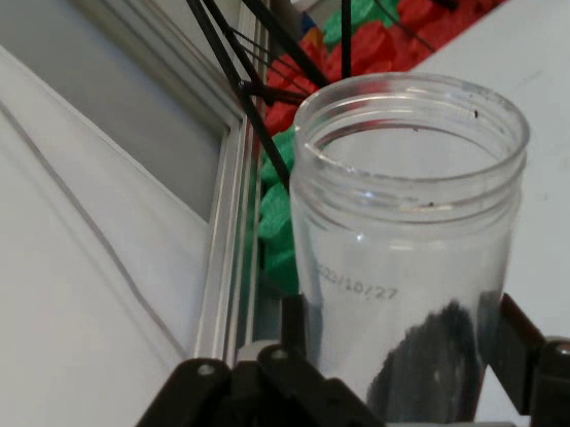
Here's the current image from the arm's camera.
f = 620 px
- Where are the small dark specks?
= On the rim of the clear container
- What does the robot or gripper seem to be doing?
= Gripping a clear container
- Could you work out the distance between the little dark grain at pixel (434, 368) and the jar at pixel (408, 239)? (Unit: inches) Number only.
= 1.7
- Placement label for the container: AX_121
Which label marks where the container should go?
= AX_121
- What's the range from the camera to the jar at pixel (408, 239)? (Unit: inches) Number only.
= 5.3
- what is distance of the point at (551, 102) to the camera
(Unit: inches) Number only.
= 23.2
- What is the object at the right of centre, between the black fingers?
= A clear, open-topped jar
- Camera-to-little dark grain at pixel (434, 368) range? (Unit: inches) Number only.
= 6.2
